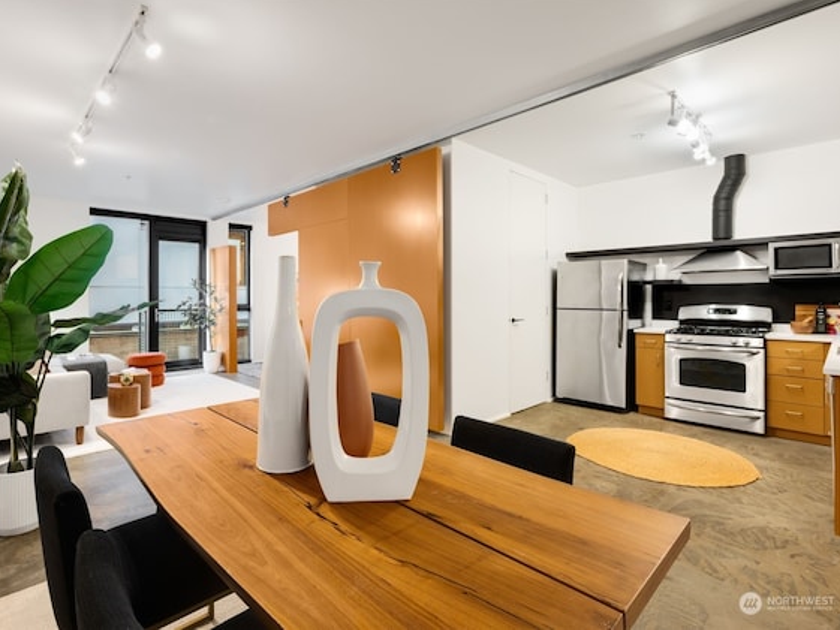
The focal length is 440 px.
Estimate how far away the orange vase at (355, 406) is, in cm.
101.2
